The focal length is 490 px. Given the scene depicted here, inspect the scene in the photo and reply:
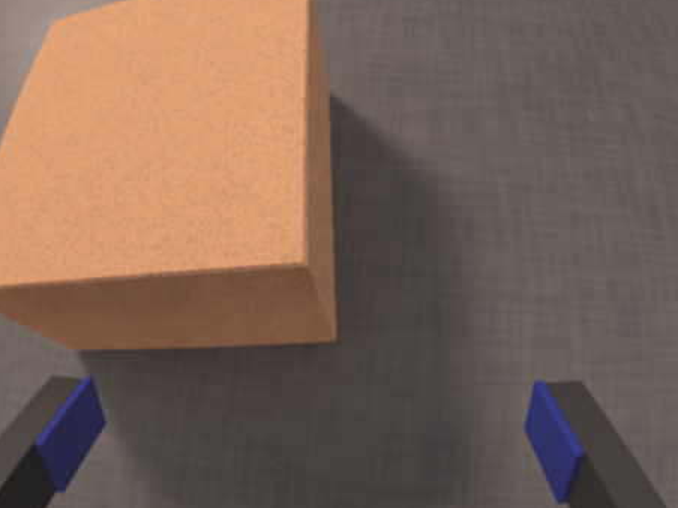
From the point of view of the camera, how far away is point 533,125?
0.20m

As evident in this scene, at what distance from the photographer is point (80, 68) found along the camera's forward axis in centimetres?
14.4

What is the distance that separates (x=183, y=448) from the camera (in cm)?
15.7

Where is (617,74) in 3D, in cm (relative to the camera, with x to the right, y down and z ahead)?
(13.8, -9.2, 20.9)

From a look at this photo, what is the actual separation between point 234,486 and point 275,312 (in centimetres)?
6.5

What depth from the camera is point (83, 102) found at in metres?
0.14

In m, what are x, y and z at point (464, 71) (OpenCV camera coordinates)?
(0.058, -0.086, 0.215)

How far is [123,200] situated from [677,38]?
0.29 m

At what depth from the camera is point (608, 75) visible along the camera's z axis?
209 millimetres

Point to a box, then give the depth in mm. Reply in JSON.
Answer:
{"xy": [168, 176], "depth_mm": 120}

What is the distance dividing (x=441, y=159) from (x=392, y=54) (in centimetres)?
6.5

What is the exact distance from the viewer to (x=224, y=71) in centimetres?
13.4

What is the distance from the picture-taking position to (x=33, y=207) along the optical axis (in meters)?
0.12

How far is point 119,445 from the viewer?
0.520 ft
